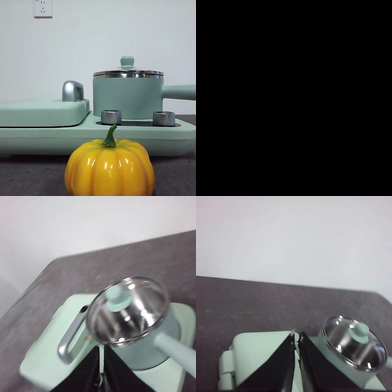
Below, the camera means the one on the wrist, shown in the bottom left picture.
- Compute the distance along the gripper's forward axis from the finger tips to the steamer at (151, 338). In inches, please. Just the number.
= 6.7
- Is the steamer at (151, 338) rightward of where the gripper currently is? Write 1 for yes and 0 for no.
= 1
